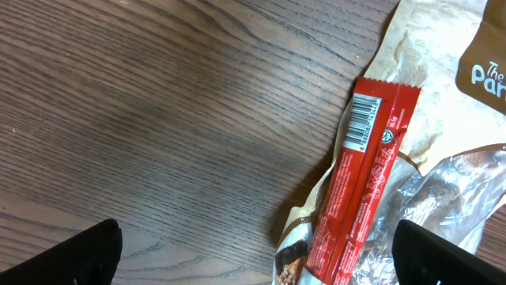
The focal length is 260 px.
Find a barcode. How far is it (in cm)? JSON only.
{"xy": [366, 103], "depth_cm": 14.9}
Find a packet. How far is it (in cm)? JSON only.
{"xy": [441, 55], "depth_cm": 13.9}
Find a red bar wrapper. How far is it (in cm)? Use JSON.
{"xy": [376, 123], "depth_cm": 14.5}
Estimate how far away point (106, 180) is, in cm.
16.5
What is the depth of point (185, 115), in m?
0.158
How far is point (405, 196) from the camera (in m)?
0.155
